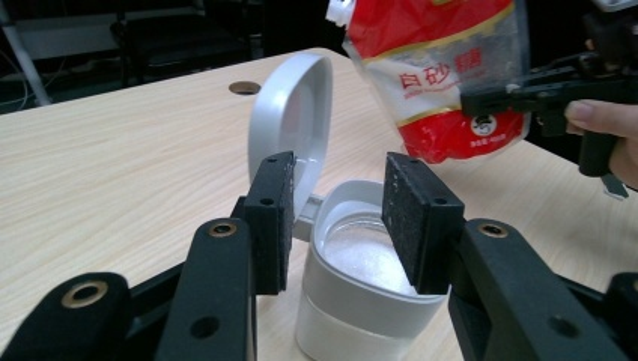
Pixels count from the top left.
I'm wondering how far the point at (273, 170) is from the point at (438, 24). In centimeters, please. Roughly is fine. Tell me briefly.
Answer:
Approximately 25 centimetres.
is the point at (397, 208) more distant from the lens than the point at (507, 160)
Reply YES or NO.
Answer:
NO
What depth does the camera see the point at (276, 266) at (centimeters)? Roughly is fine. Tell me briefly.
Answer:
Depth: 8 centimetres.
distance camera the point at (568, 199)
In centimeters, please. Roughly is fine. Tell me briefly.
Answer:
38 centimetres from the camera.
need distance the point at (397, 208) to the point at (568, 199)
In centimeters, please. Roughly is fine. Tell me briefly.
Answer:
Looks like 39 centimetres.
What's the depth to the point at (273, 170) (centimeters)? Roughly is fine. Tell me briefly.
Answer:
10 centimetres or so.
